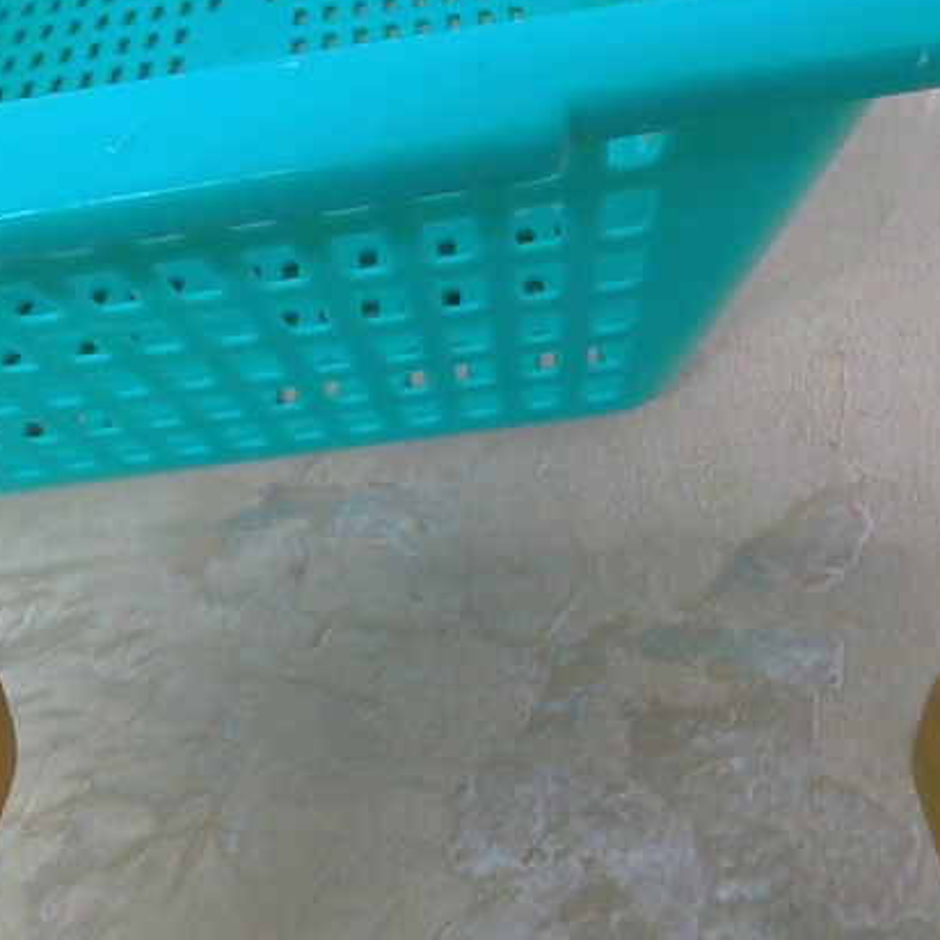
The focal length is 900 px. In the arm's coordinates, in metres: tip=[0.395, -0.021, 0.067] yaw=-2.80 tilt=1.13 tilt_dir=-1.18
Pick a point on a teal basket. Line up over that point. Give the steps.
Teal basket: pixel (152, 156)
Spot straight below the gripper: (496, 828)
Gap right in the picture: about -0.021 m
Gap up in the picture: about 0.029 m
Picture right, in the arm's axes = (cos(yaw), sin(yaw)) = (cos(-2.80), sin(-2.80)) = (-0.942, -0.335)
Picture up, in the arm's axes = (-sin(yaw), cos(yaw)) = (0.335, -0.942)
Move = gap right * picture right + gap up * picture up = -0.021 * (-0.942, -0.335) + 0.029 * (0.335, -0.942) = (0.029, -0.020) m
Goal = tip + move = (0.395, -0.021) + (0.029, -0.020) = (0.424, -0.041) m
Length of the move = sqrt(0.029^2 + (-0.020)^2) = 0.035 m
Lined up before moving (within 0.02 m)? 0.035 >= 0.02, so no
